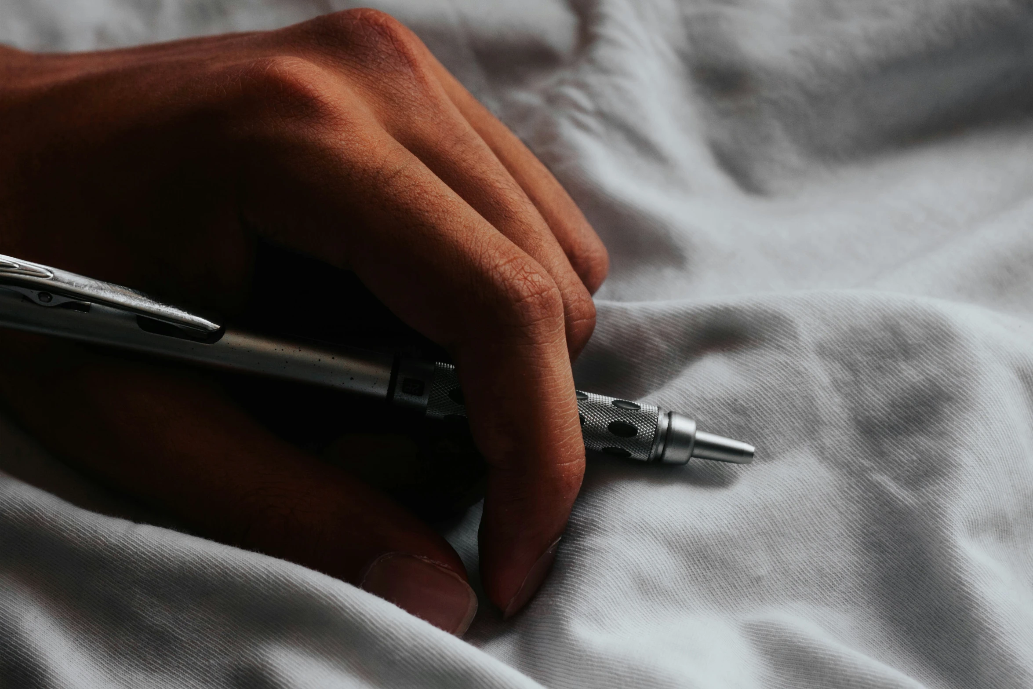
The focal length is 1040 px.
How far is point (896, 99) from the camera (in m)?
0.243
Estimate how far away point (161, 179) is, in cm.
17.9
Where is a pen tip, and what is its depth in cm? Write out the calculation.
Position in the image: (721, 448)
Endpoints: (694, 444), (752, 454)
Size in the image = √((752 - 694)² + (454 - 444)²) = 59 px
Real size ≈ 1.0 cm
Depth = focal length × real size / size in the image = 1040 × 1.0 / 59 = 17.6 cm
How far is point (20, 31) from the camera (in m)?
0.256
